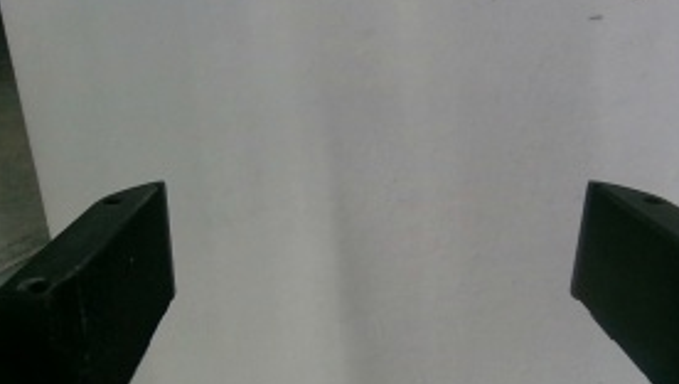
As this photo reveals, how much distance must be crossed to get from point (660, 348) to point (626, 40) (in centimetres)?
15.7

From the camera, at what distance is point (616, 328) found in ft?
0.306

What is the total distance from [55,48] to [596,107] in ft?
0.687

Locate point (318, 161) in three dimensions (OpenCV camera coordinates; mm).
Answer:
(-8, -12, 209)

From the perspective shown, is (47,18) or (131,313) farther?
(47,18)

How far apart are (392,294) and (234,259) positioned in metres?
0.065

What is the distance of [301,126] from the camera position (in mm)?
206

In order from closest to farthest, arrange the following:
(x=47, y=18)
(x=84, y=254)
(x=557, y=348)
1. (x=84, y=254)
2. (x=47, y=18)
3. (x=557, y=348)

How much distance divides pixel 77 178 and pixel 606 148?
0.681 ft

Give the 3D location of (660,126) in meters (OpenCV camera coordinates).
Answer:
(0.124, -0.025, 0.209)

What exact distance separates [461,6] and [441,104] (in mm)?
37

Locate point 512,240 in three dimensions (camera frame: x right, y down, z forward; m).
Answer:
(0.069, 0.019, 0.215)

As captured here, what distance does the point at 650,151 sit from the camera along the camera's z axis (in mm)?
210

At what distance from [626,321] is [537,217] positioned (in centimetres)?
12.7

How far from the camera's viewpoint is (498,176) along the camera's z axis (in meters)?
0.211

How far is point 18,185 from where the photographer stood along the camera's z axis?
29.7cm

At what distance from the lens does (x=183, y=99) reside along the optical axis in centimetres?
20.4

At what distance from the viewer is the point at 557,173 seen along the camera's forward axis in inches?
8.30

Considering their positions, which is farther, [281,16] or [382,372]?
[382,372]

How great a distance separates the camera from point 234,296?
217 mm

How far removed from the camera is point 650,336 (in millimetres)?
85

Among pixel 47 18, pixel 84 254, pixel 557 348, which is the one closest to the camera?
pixel 84 254
